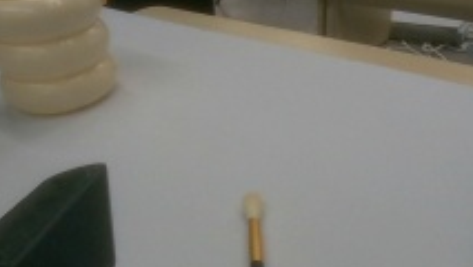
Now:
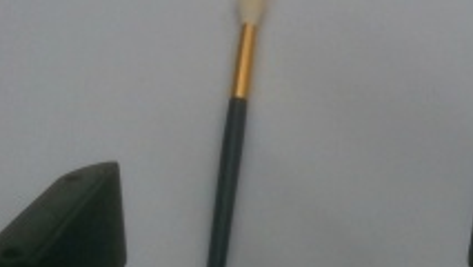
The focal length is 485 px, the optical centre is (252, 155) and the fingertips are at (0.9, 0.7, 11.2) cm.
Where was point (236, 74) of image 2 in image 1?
[251, 248]
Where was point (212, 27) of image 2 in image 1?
[226, 227]
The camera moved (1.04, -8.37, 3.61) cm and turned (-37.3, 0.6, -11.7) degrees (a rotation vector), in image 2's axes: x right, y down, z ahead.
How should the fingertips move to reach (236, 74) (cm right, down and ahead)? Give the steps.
Match in image 1: (251, 248)
Lens distortion: small
Without the rotation = (251, 248) rotated by (37.3, -0.6, 11.7) degrees = (260, -87)
Disparity in y = -87 − 74 = -161 px
Pixels from centre = -87 − 155 = -242 px
Depth = (focal length × move down − pixels from centre × move ahead) ÷ disparity = (485 × (-8.37) − (-242) × 3.61) ÷ (-161) = (-4059.45 − (-873.62)) ÷ (-161) = -3185.83 ÷ (-161) = 19.8 cm
Right of the camera = (x − centre x) × depth ÷ focal length = (236 − 252) × 19.8 ÷ 485 = -0.7 cm
Down from the camera = (y − centre y) × depth ÷ focal length = (74 − 155) × 19.8 ÷ 485 = -3.3 cm
Offset = (right, down, depth) − fingertips = (-0.7, -3.3, 19.8) − (0.9, 0.7, 11.2) = (-1.6, -4.0, 8.6) cm
If I closed now, would that point be between the fingertips? no
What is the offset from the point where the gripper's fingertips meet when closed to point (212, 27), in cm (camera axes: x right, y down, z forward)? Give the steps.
Match in image 1: (226, 227)
Lens distortion: small
Without the rotation = (226, 227) rotated by (37.3, -0.6, 11.7) degrees = (237, -119)
Disparity in y = -119 − 27 = -146 px
Pixels from centre = -119 − 155 = -274 px
Depth = (focal length × move down − pixels from centre × move ahead) ÷ disparity = (485 × (-8.37) − (-274) × 3.61) ÷ (-146) = (-4059.45 − (-989.14)) ÷ (-146) = -3070.31 ÷ (-146) = 21.0 cm
Right of the camera = (x − centre x) × depth ÷ focal length = (212 − 252) × 21.0 ÷ 485 = -1.7 cm
Down from the camera = (y − centre y) × depth ÷ focal length = (27 − 155) × 21.0 ÷ 485 = -5.5 cm
Offset = (right, down, depth) − fingertips = (-1.7, -5.5, 21.0) − (0.9, 0.7, 11.2) = (-2.6, -6.2, 9.8) cm
If I closed now, would that point be between the fingertips? no
